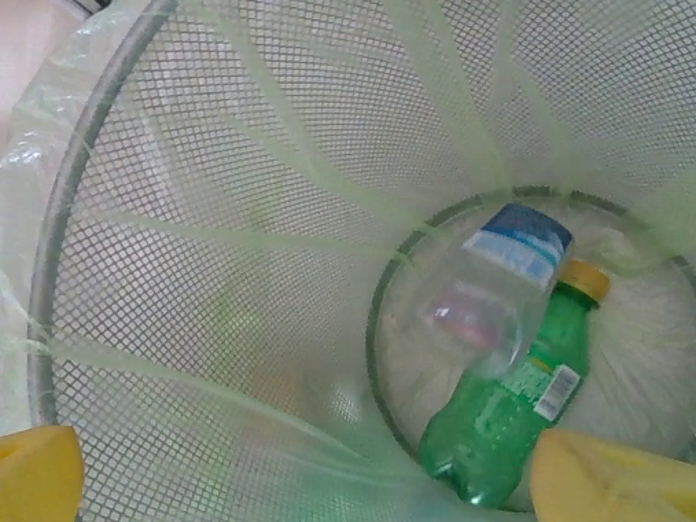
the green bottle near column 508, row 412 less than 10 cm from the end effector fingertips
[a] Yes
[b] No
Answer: [b] No
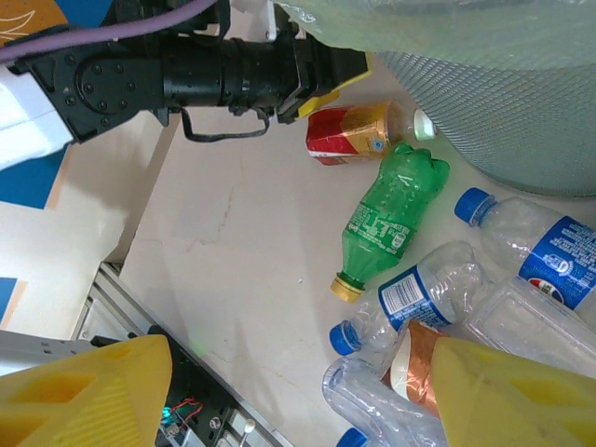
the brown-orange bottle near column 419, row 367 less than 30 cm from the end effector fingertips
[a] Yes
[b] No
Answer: [a] Yes
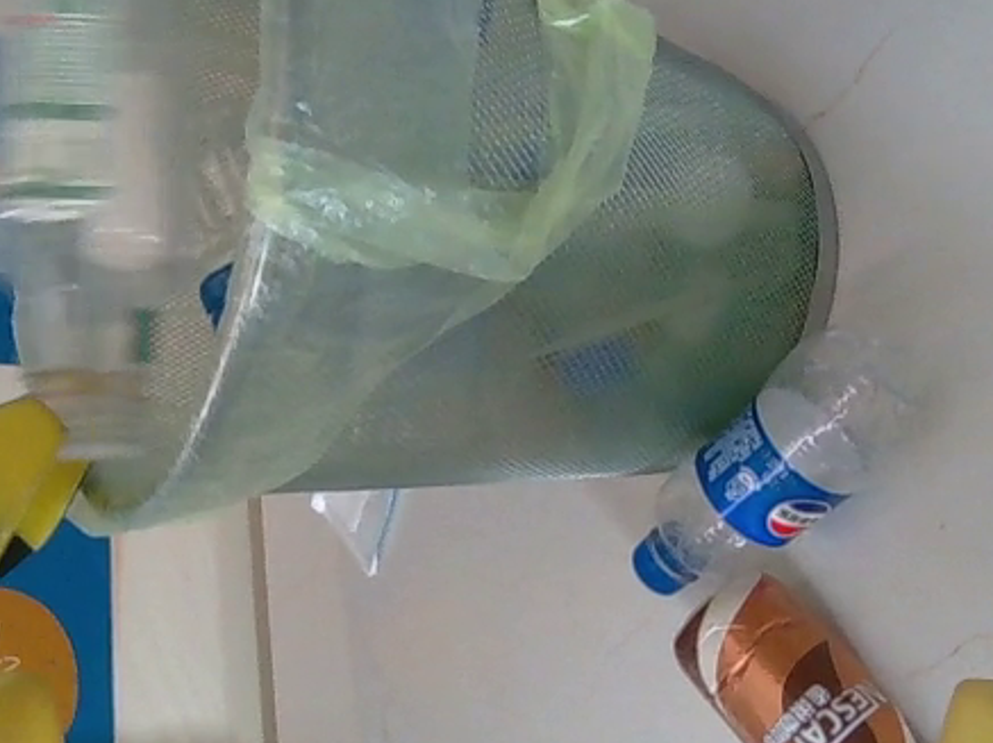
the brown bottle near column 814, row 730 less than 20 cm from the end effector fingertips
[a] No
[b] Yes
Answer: [a] No
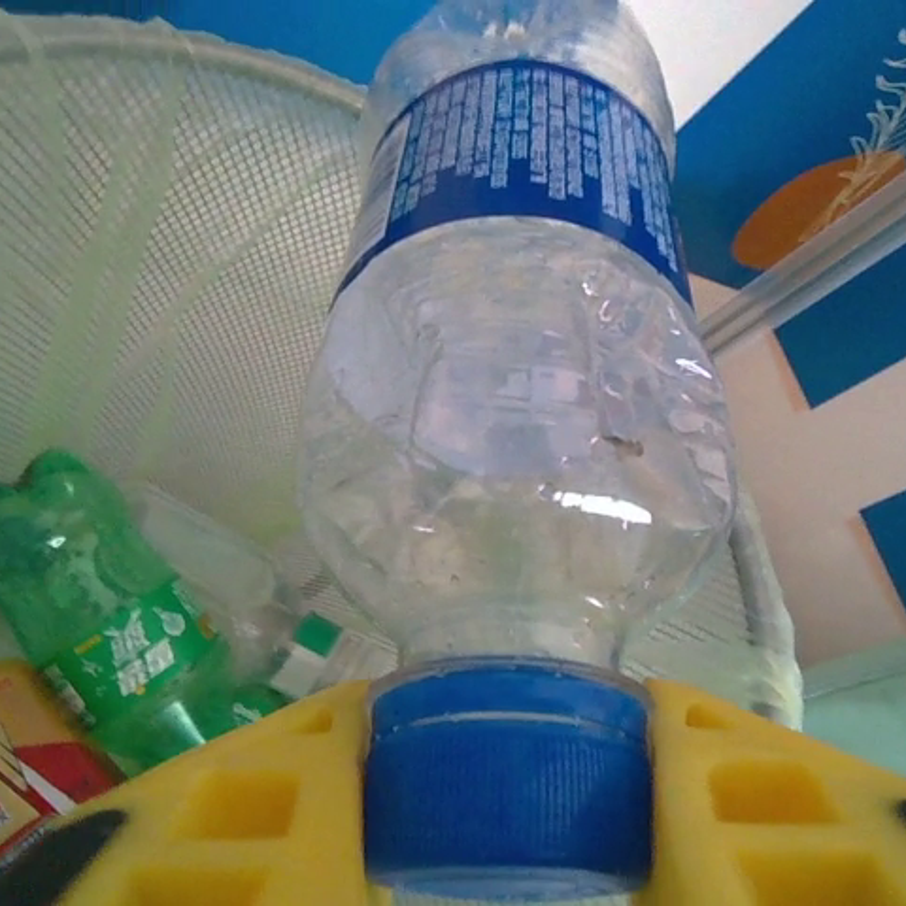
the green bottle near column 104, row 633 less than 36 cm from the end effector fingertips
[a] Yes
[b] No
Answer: [a] Yes
